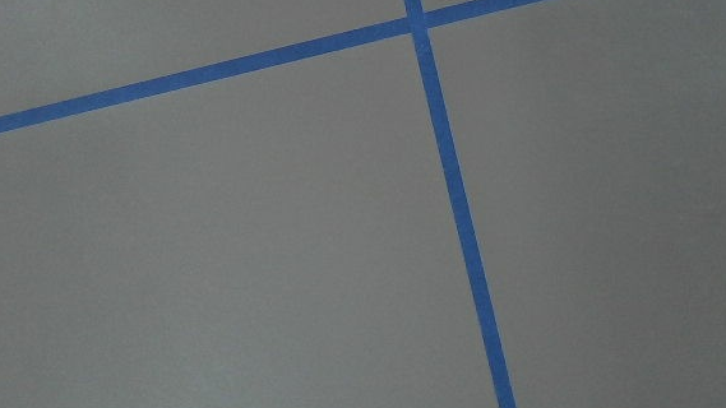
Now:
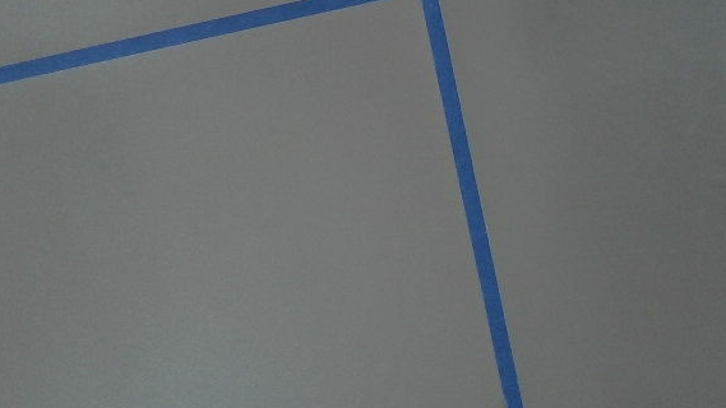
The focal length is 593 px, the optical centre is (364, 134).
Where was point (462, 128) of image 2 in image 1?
[456, 163]
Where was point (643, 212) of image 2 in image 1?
[635, 241]
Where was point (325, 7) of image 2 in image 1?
[321, 49]
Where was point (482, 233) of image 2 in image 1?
[479, 266]
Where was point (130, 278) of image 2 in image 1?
[138, 316]
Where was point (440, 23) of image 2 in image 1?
[433, 63]
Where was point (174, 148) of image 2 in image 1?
[177, 189]
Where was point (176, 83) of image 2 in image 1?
[179, 126]
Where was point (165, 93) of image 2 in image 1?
[168, 136]
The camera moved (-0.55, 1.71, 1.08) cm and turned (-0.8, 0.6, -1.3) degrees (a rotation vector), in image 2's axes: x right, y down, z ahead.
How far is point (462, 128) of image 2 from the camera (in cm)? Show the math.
Match in image 1: (456, 163)
Lens distortion: small
With the camera's turn undone = (456, 163) rotated by (0.8, -0.6, 1.3) degrees = (449, 157)
Parallax in y = 157 - 128 = 29 px
Pixels from centre = 157 - 134 = 23 px
Depth = (focal length * move down - pixels from centre * move ahead) / parallax = (593 * 1.71 - 23 * 1.08) / 29 = (1014.03 - 24.84) / 29 = 989.19 / 29 = 34.1 cm
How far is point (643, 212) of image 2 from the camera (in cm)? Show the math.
Match in image 1: (635, 241)
Lens distortion: small
With the camera's turn undone = (635, 241) rotated by (0.8, -0.6, 1.3) degrees = (624, 238)
Parallax in y = 238 - 212 = 26 px
Pixels from centre = 238 - 134 = 104 px
Depth = (focal length * move down - pixels from centre * move ahead) / parallax = (593 * 1.71 - 104 * 1.08) / 26 = (1014.03 - 112.32) / 26 = 901.71 / 26 = 34.7 cm
